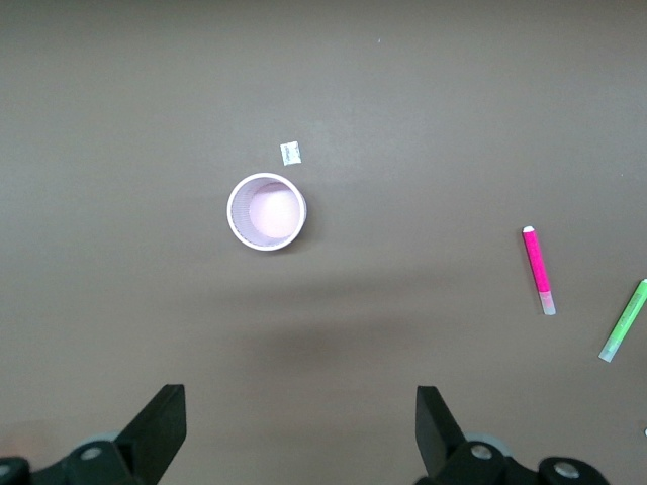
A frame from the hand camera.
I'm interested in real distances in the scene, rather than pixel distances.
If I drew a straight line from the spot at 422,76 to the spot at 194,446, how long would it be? roughly 63.1 cm
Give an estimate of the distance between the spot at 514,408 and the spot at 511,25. roughly 54.3 cm
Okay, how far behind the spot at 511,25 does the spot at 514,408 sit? roughly 7.7 cm
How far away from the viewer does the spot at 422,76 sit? roughly 52.0 cm
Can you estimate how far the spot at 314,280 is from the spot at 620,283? roughly 44.2 cm
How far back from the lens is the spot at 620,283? roughly 56.2 cm
